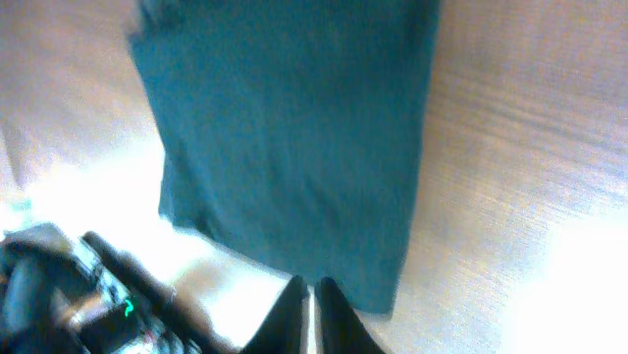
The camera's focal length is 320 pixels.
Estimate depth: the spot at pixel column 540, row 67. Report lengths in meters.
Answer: 0.148 meters.
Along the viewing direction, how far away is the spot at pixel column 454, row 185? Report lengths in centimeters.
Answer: 18.3 centimeters.
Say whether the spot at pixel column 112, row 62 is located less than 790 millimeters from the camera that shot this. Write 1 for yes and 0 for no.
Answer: 1
